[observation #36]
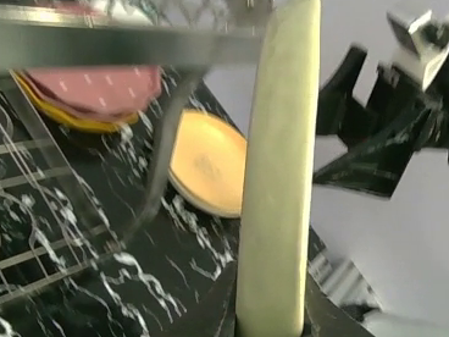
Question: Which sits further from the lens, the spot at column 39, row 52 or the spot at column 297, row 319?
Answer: The spot at column 39, row 52.

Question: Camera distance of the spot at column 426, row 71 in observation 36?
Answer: 43.2 cm.

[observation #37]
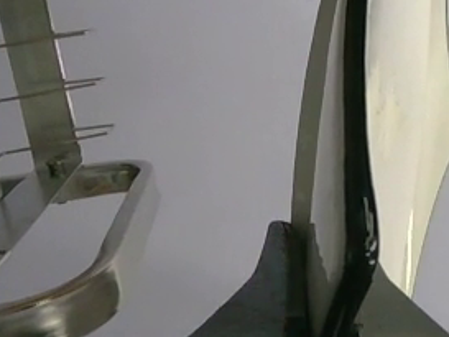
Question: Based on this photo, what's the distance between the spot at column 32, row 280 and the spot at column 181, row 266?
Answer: 15.4 cm.

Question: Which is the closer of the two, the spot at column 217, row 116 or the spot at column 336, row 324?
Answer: The spot at column 336, row 324.

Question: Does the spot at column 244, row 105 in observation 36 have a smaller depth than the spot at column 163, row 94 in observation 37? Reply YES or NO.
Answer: NO.

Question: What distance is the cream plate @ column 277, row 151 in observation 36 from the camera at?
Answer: 9.8 cm.

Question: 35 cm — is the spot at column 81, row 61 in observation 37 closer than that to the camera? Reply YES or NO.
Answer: NO.

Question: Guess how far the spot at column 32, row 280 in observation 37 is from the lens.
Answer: 71.4 cm.

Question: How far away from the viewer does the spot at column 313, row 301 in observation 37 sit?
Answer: 9.5 cm.

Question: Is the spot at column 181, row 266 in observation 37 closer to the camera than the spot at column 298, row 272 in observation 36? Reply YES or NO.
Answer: NO.

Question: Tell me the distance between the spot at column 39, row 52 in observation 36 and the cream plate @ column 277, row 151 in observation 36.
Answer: 14.2 cm.

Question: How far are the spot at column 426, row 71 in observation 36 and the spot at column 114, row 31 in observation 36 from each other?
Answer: 31.7 cm.

